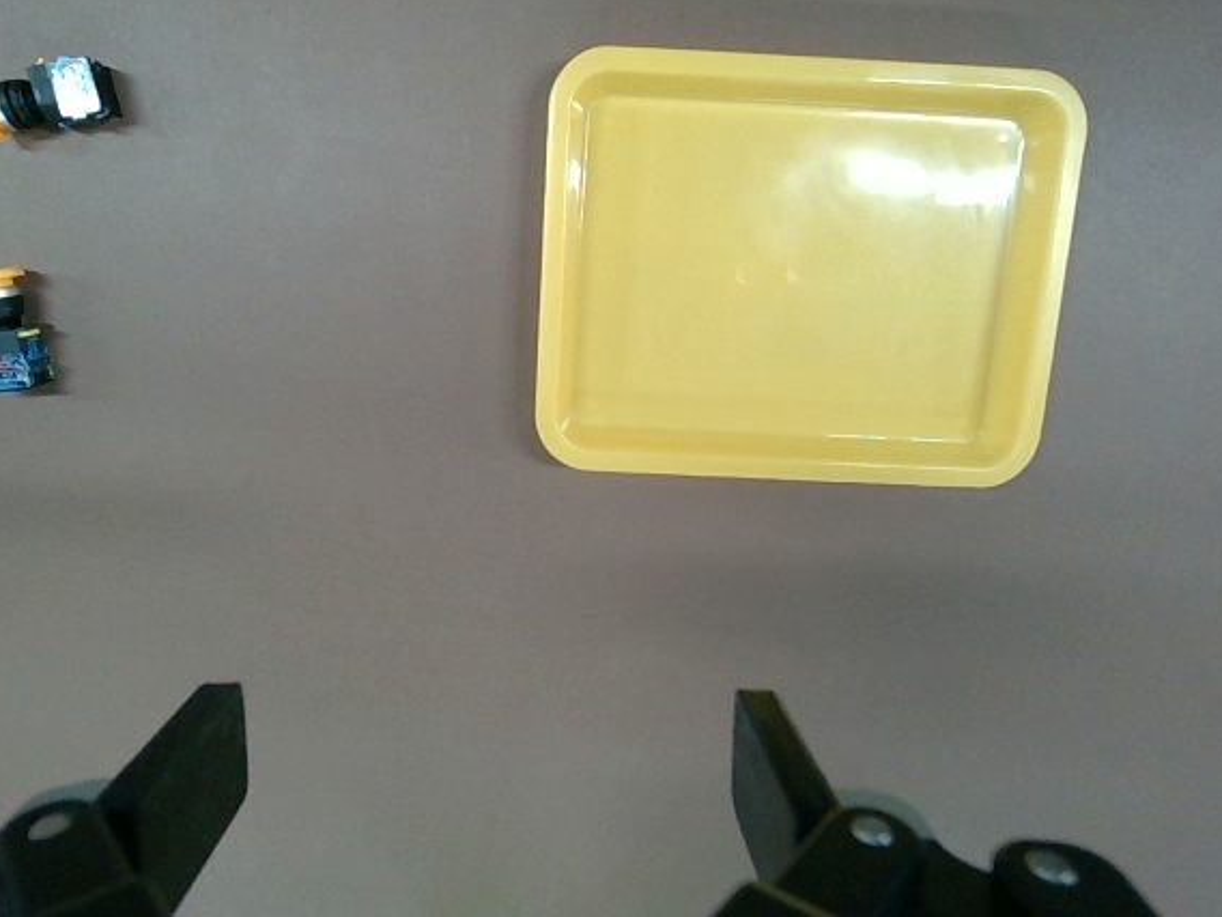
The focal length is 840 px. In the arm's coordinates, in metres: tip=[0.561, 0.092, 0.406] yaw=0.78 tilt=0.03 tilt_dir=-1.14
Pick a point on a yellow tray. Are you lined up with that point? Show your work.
Yellow tray: at (569, 272)
Going straight down, the gripper lands at: (536, 409)
Offset right in the image ≈ 0.023 m
Offset up in the image ≈ 0.087 m
Image right, in the arm's axes = (cos(yaw), sin(yaw)) = (cos(0.78), sin(0.78)) = (0.711, 0.703)
Image up, in the arm's axes = (-sin(yaw), cos(yaw)) = (-0.703, 0.711)
Move = offset right × image right + offset up × image up = 0.023 × (0.711, 0.703) + 0.087 × (-0.703, 0.711) = (-0.045, 0.078) m
Goal = tip + move = (0.561, 0.092) + (-0.045, 0.078) = (0.516, 0.170) m
Length of the move = √((-0.045)² + 0.078²) = 0.090 m
Lined up (within 0.02 m)? 0.090 ≥ 0.02, so no
